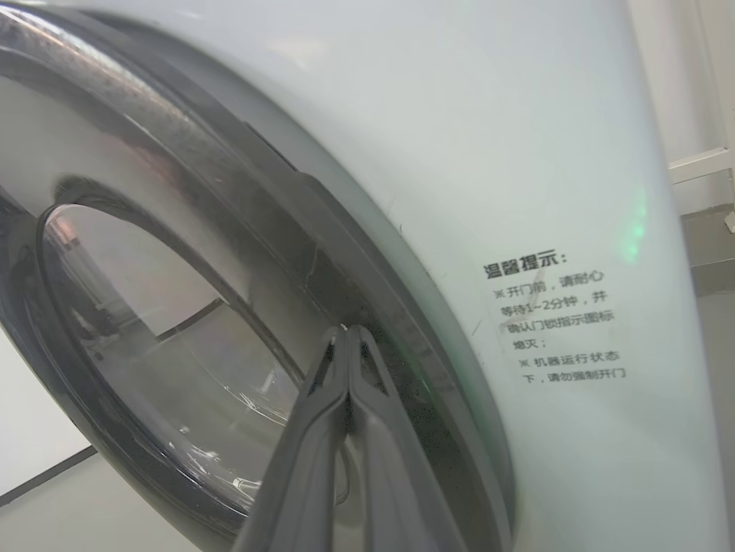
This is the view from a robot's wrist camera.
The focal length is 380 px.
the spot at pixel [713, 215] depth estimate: 763 mm.
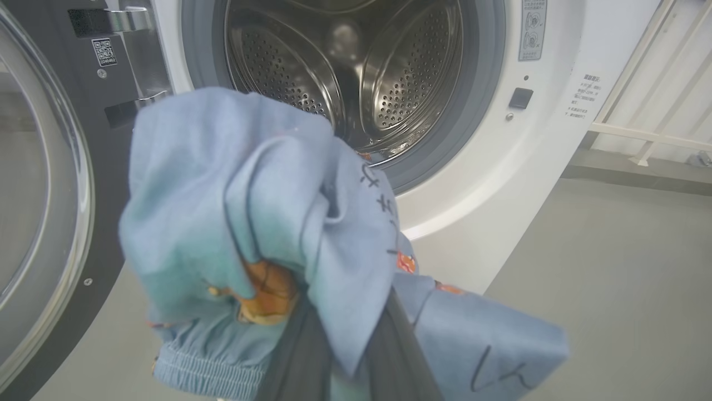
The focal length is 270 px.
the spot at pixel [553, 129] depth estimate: 303 mm.
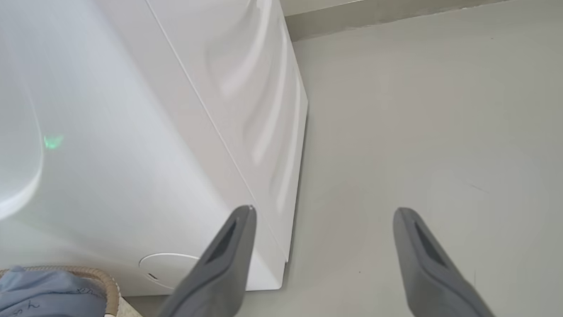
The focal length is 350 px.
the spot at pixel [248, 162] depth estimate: 373 mm.
